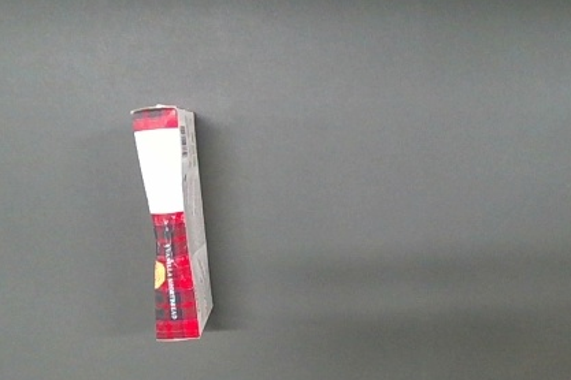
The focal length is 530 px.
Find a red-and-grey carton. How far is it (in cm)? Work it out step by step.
Location: (173, 223)
Endpoints: (161, 105), (187, 339)
Size in the image = √((187 − 161)² + (339 − 105)²) = 235 px
True size ≈ 21.9 cm
Distance = focal length × true size ÷ size in the image = 530 × 21.9 ÷ 235 = 49.4 cm
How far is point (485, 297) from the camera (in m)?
0.55
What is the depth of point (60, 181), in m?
0.53
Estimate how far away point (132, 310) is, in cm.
55.0
